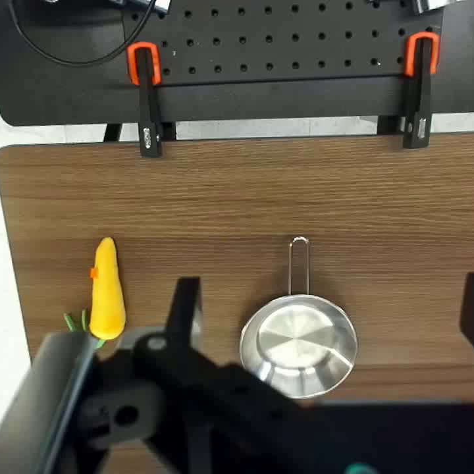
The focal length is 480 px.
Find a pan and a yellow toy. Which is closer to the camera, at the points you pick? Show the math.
Pan: at (297, 342), depth: about 57.7 cm
Yellow toy: at (108, 296), depth: about 51.5 cm
Comparison: 51.5 < 57.7
Closer: yellow toy
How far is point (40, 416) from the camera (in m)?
0.089
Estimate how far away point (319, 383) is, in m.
0.578
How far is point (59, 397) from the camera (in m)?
0.094
